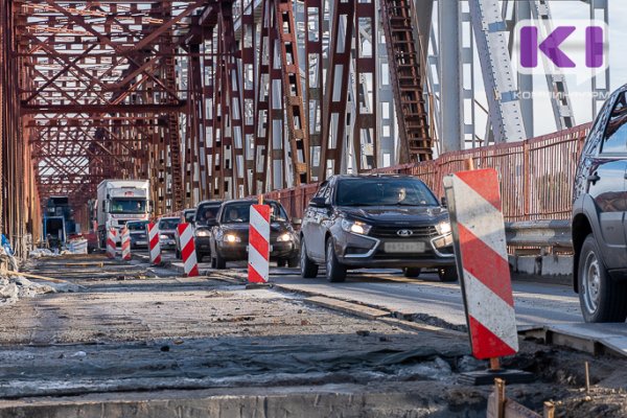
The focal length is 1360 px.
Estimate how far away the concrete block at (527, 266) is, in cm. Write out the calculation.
Endpoints: (515, 266), (541, 266)
Physical span ≈ 38.1 cm
Span in pixels = 541 − 515 = 26 px
Depth = focal length × physical span / span in pixels = 1360 × 38.1 / 26 = 1992.9 cm
